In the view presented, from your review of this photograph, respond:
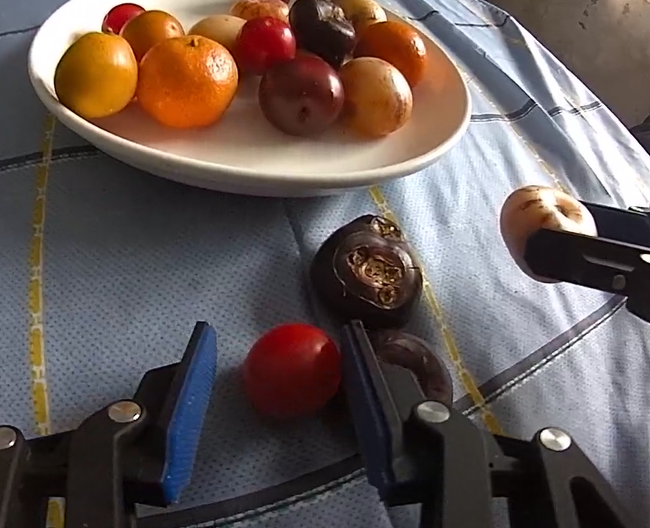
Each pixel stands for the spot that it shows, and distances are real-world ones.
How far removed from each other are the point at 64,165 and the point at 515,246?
0.199 m

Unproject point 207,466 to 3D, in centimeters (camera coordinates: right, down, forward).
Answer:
(-3.5, 6.4, 11.6)

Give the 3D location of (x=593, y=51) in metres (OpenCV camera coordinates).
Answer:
(0.979, -0.709, 1.103)

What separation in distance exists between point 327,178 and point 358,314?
49 mm

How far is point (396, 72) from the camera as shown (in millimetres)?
197

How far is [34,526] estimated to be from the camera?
0.054 meters

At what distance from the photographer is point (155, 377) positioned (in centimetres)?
9.5

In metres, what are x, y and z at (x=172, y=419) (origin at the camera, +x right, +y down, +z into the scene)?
(-0.031, 0.033, 0.079)

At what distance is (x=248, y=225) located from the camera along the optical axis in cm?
17.0

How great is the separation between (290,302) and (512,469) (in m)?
0.103

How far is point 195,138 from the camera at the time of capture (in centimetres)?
17.8

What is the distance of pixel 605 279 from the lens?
0.123m

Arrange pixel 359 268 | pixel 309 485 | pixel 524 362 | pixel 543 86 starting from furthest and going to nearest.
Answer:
pixel 543 86 > pixel 524 362 > pixel 359 268 > pixel 309 485

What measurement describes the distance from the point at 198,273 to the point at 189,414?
75mm

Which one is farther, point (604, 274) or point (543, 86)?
point (543, 86)

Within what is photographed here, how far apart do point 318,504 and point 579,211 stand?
15.1 centimetres

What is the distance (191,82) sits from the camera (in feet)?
0.509

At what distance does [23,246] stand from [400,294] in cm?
14.9

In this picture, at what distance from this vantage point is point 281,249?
0.549ft

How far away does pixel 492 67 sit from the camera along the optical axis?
0.321 m

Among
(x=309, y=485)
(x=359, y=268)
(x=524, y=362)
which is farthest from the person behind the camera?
(x=524, y=362)

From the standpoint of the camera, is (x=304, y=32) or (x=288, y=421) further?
(x=304, y=32)

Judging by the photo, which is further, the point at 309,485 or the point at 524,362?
the point at 524,362
